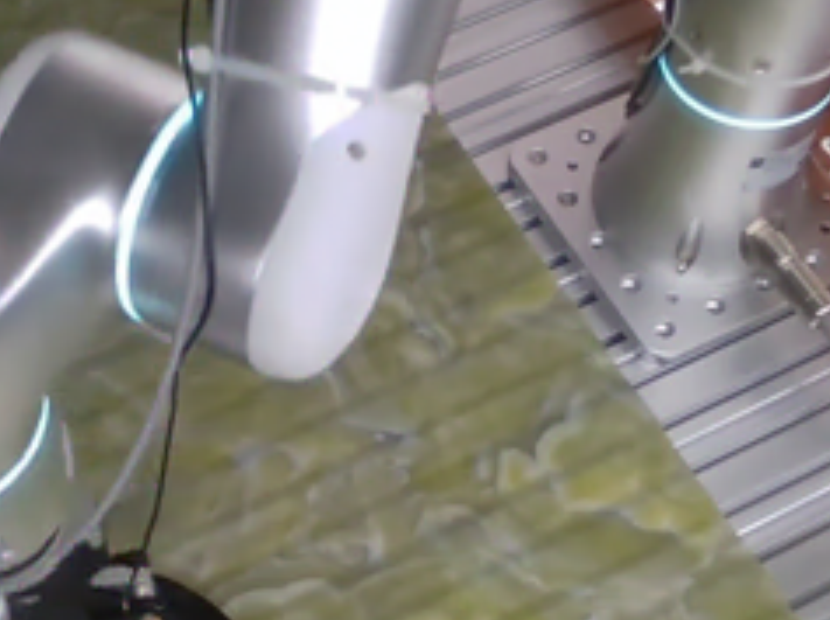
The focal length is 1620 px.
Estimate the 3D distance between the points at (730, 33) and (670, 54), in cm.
7.0
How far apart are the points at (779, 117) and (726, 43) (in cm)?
7.3
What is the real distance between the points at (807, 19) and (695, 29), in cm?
7.7
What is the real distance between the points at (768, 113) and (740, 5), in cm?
9.4
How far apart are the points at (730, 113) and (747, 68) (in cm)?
4.4
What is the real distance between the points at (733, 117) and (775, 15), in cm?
9.4
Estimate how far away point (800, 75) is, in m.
1.043
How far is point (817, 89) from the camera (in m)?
1.066
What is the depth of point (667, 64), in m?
1.098
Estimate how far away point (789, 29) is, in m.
1.005
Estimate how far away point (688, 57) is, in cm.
106.8
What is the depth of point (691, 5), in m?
1.040
